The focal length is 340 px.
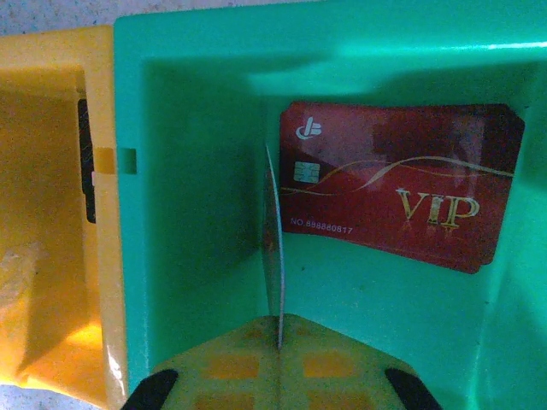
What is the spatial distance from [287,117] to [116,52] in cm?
7.4

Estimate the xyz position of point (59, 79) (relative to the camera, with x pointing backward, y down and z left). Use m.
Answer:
(-0.113, -0.044, 0.074)

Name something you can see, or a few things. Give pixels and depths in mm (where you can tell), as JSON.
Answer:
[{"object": "card", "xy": [273, 248]}, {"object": "green bin", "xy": [197, 102], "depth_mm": 100}]

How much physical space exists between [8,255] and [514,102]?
23.3 centimetres

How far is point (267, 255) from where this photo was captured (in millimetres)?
138

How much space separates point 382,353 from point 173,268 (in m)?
0.063

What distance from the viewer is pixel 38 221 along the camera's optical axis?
181 millimetres

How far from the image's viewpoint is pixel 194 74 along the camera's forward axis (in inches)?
3.68

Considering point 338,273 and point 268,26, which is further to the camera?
point 338,273

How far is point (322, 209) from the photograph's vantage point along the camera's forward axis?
14.3cm

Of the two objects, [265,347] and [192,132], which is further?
[192,132]

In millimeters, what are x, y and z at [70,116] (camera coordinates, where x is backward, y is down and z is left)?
(-185, -51, 114)

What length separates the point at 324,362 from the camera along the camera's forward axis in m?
0.069

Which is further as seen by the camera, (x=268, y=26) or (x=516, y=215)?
(x=516, y=215)

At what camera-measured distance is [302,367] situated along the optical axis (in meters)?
0.065

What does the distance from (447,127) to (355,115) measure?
0.109 ft

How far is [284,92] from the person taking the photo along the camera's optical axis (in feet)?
0.421

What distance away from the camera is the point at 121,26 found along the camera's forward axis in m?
0.080
